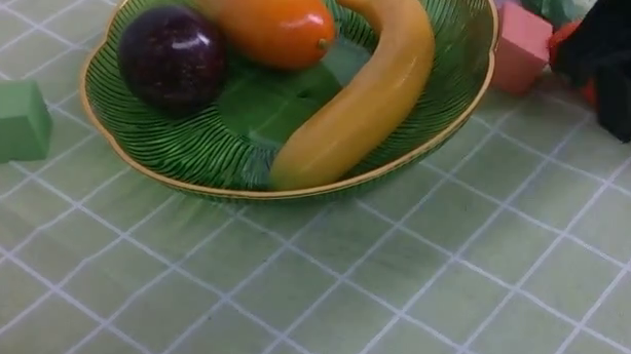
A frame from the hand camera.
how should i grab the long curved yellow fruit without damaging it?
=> gently, around the middle
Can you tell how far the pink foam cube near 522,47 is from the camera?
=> 529 millimeters
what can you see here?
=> there's a green bowl with a banana, an orange fruit and a dark purple fruit in it, plus a green block, a pinkish-red block and some partly visible black and red things, all on a green checked surface.
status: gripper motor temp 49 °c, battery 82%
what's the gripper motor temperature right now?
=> the gripper motor is at 49 °c.
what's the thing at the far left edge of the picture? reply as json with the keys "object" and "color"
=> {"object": "block", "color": "green"}
